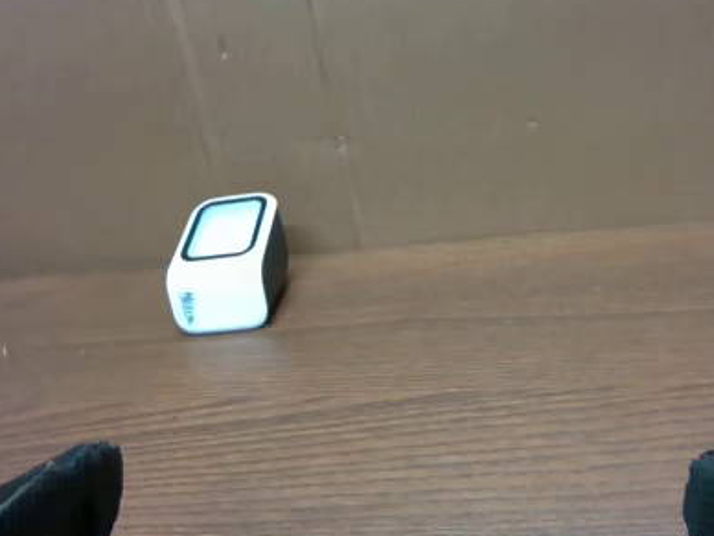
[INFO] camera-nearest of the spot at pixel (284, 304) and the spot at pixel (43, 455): The spot at pixel (43, 455)
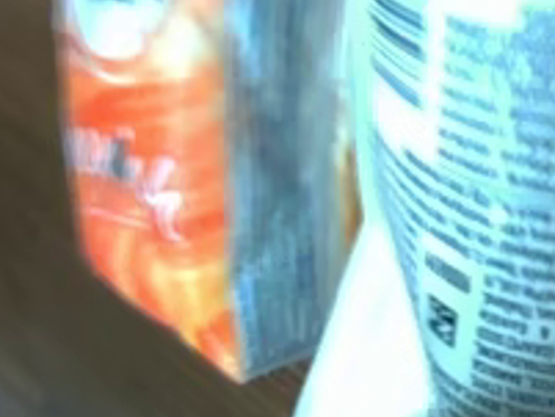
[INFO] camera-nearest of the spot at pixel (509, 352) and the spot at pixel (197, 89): The spot at pixel (509, 352)
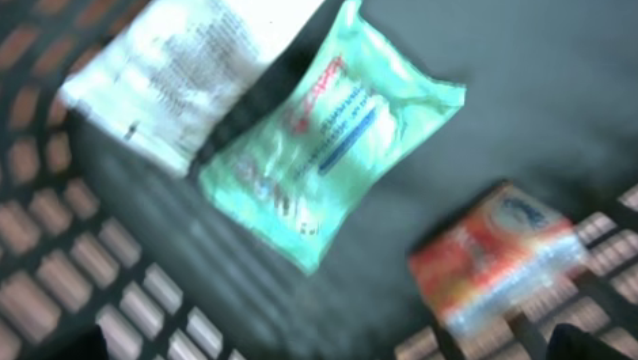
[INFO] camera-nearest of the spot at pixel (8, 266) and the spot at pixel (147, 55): The spot at pixel (8, 266)
